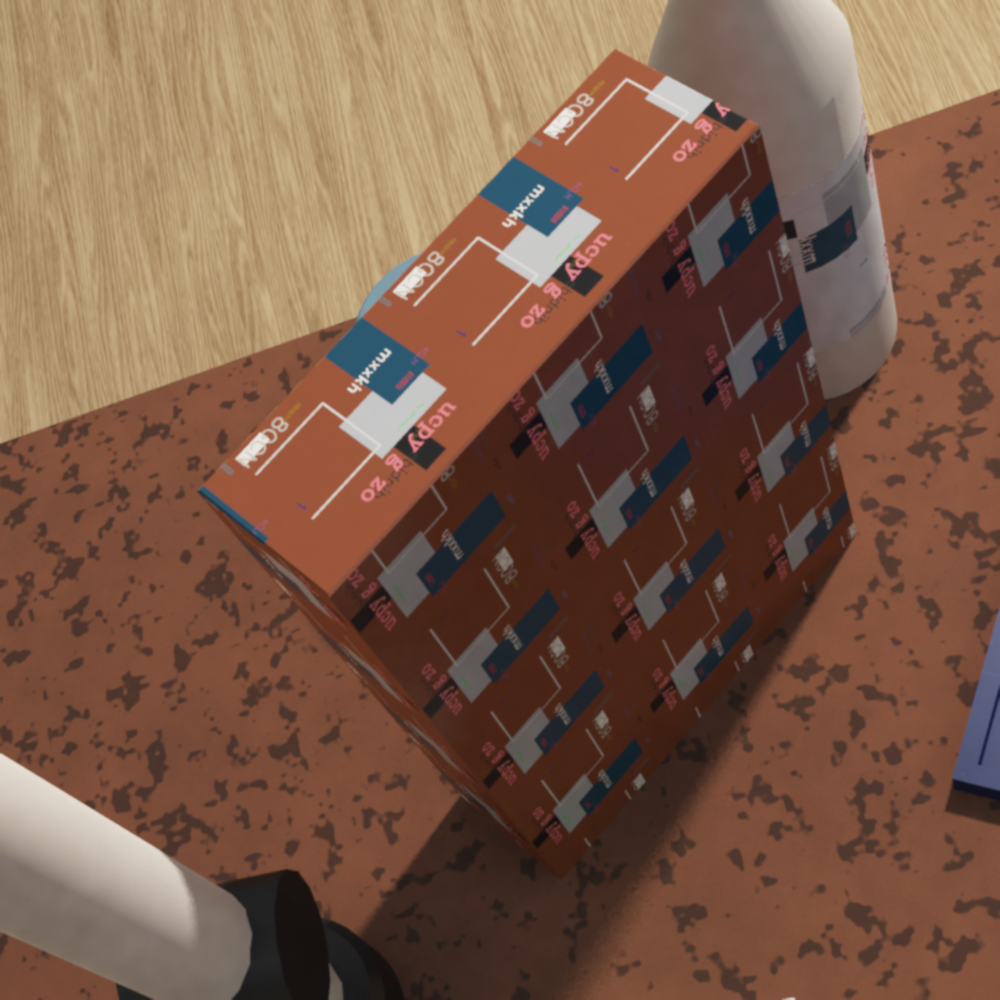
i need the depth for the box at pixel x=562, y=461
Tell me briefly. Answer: The depth is 589 mm.
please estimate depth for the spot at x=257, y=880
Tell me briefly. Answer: That's 672 mm.
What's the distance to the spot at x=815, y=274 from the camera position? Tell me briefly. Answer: 756 mm from the camera.
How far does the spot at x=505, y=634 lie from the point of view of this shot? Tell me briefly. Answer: Around 621 mm.
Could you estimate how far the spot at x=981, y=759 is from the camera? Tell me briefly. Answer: Its depth is about 738 mm.
